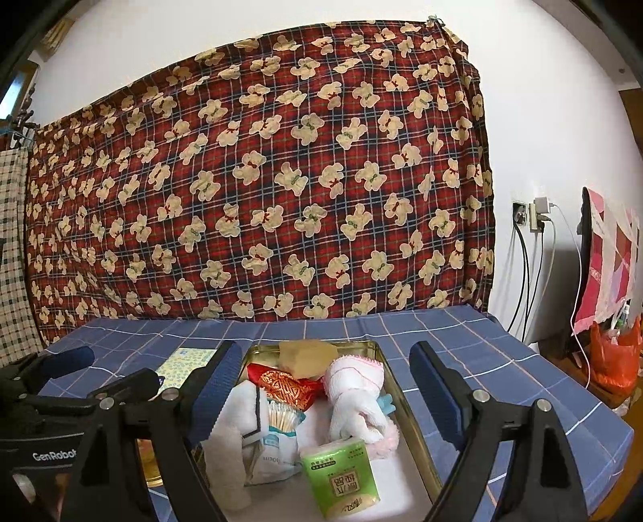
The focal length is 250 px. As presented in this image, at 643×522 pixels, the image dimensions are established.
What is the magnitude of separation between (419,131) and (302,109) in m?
0.285

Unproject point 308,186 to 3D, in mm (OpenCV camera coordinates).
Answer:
(-35, -199, 518)

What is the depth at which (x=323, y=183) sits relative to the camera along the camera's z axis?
51.9 centimetres

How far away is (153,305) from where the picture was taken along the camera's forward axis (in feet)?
1.806

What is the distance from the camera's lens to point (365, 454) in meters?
0.152

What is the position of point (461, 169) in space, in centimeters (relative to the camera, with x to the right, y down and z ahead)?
(35.9, -28.0, 53.1)

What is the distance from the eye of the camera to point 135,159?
1.504 ft

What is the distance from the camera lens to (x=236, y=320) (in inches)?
22.67

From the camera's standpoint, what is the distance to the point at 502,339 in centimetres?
40.0

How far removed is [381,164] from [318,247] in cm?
24.9

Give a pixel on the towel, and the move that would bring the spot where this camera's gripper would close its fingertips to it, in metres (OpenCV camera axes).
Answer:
(354, 397), offset (0.024, 0.067, 0.063)

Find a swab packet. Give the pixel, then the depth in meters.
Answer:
[277, 433], 0.194 meters

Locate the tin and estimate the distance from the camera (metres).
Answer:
(397, 406), 0.240 metres

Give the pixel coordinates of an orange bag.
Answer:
(615, 361)

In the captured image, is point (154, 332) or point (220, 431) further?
point (154, 332)

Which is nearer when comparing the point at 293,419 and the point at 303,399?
the point at 293,419

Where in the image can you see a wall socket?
(534, 217)

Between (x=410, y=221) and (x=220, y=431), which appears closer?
(x=220, y=431)

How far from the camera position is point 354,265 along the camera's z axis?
57.9cm

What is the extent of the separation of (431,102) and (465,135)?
12.3 cm

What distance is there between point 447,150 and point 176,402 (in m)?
0.694

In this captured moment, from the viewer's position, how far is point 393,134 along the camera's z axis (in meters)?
0.507

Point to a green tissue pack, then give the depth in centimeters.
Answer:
(342, 478), 14.0 centimeters
